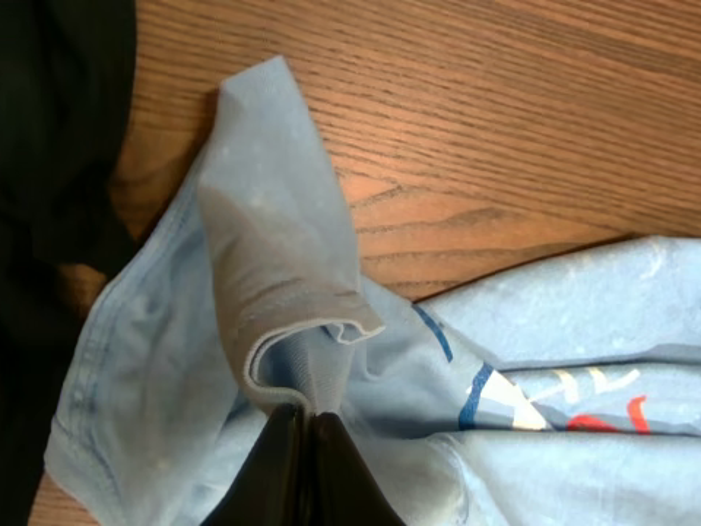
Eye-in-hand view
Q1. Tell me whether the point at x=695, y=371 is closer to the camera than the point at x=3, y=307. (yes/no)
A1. No

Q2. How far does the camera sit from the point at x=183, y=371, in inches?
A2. That's 8.1 in.

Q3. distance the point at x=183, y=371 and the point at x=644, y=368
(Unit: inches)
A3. That's roughly 9.3 in.

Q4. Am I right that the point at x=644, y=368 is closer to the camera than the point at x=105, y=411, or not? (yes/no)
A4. No

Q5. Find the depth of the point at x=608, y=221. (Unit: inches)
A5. I'd estimate 10.0 in.

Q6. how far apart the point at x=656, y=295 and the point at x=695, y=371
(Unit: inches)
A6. About 2.1 in.

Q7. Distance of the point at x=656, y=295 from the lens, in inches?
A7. About 10.1 in from the camera.

